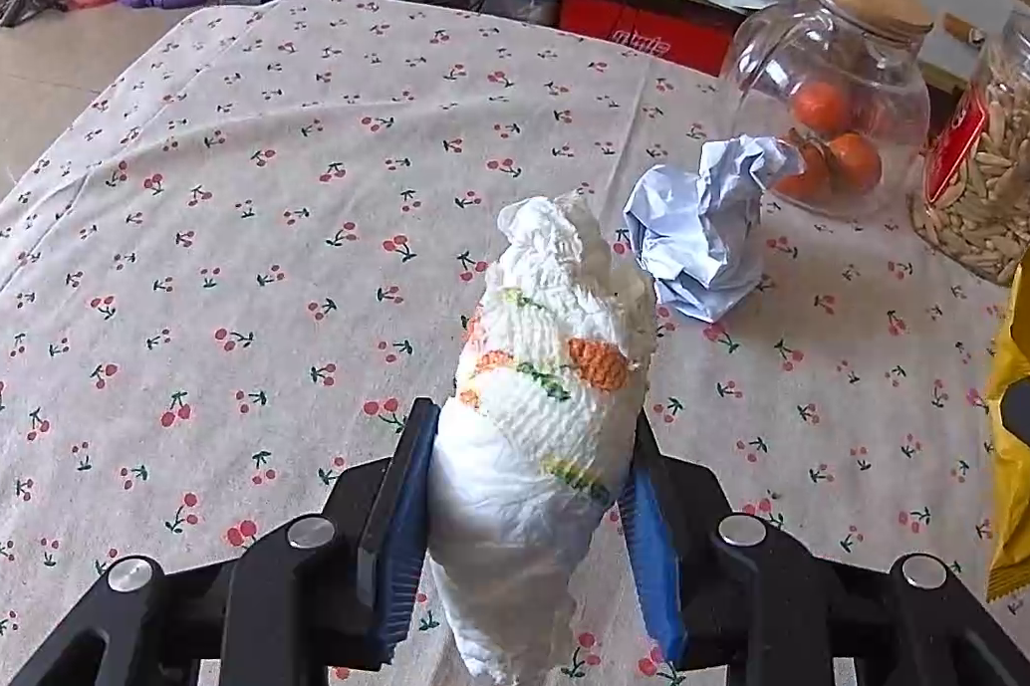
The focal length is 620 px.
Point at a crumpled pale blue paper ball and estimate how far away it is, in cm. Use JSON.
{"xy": [704, 231], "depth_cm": 24.5}
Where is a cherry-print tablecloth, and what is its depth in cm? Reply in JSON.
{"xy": [191, 256], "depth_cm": 27.6}
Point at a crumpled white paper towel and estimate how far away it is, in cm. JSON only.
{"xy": [540, 405], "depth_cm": 9.5}
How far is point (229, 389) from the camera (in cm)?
23.4
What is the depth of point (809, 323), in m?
0.287
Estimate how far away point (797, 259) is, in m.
0.313
